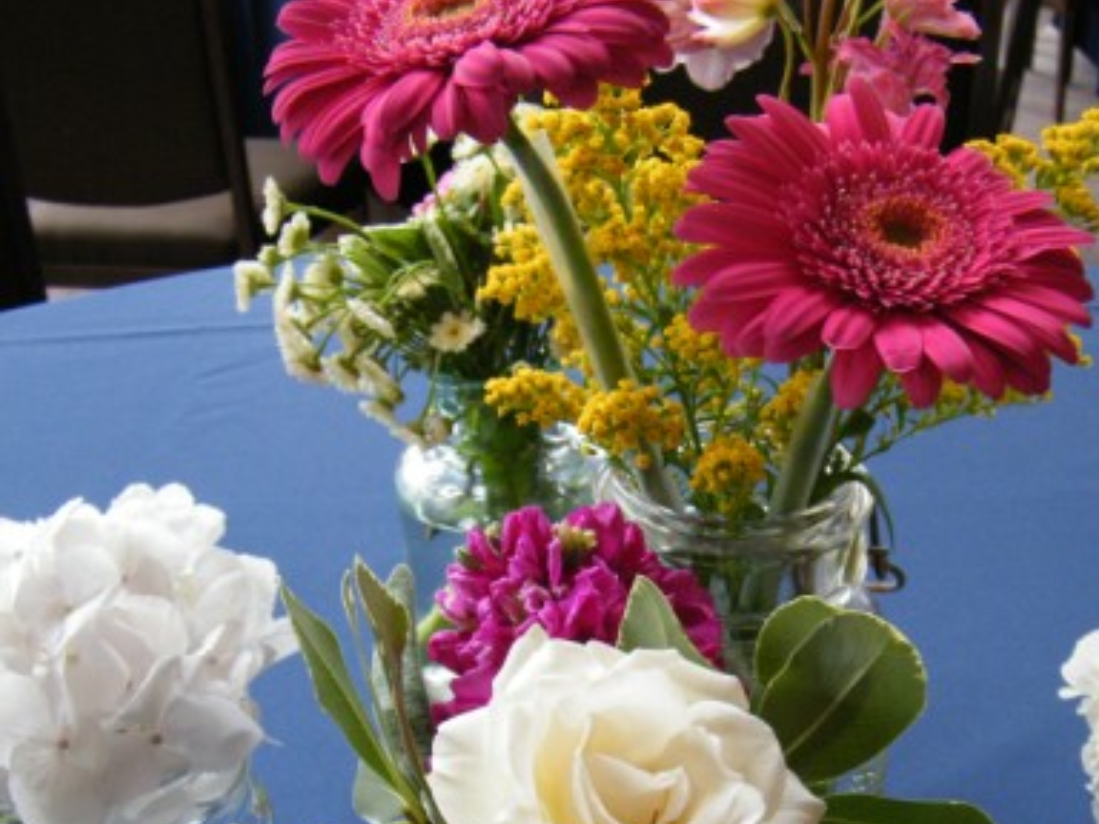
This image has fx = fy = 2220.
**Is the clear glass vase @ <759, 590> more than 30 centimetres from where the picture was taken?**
yes

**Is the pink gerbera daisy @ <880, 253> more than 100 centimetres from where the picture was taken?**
no

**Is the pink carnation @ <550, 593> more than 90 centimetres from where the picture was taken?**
no

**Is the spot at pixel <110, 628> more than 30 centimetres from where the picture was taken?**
yes

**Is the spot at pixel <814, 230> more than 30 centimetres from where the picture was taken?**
yes

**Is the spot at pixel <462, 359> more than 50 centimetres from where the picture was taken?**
yes

